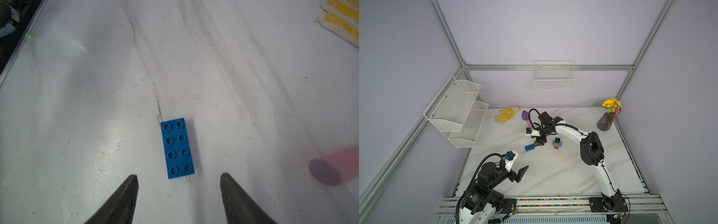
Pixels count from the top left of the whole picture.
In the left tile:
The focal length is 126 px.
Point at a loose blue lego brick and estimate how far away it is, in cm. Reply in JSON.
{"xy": [177, 148], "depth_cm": 15.5}
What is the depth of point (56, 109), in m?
0.192
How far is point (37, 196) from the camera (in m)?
0.161
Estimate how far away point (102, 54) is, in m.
0.216
